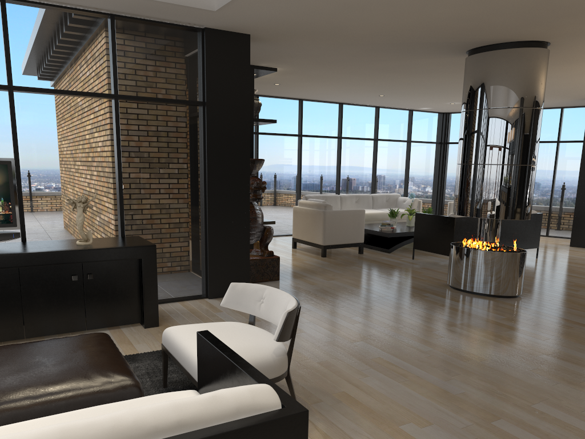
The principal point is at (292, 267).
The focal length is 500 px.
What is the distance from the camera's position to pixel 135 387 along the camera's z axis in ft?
7.71

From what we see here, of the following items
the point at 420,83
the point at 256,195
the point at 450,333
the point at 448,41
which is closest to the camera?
the point at 450,333

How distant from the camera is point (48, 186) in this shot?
15.0ft

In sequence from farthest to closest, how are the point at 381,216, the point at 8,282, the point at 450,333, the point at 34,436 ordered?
the point at 381,216, the point at 450,333, the point at 8,282, the point at 34,436

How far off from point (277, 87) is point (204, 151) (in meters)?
4.02

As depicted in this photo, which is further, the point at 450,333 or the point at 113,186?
the point at 113,186

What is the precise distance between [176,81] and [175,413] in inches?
171

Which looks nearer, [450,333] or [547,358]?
[547,358]

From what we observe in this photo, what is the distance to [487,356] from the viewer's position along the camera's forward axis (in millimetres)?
3936

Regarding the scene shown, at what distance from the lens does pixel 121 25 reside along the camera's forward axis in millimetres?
4623

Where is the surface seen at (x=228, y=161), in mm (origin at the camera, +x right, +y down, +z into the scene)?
(-672, -1112, 5276)

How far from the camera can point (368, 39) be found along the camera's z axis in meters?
5.25

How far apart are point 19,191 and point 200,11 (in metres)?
2.23

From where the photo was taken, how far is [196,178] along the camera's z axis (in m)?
5.24

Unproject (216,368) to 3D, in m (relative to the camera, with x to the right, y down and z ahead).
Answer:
(-0.29, 0.39, 1.94)

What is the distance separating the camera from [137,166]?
4.93m

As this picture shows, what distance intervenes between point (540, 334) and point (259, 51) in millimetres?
4300

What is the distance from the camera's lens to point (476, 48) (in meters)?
5.55

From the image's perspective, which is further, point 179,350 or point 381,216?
point 381,216

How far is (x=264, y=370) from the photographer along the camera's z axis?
8.85 ft

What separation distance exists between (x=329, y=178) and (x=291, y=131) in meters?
1.35

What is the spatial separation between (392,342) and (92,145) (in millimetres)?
3257

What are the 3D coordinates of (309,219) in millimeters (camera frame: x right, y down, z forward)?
(278, -792, 8310)
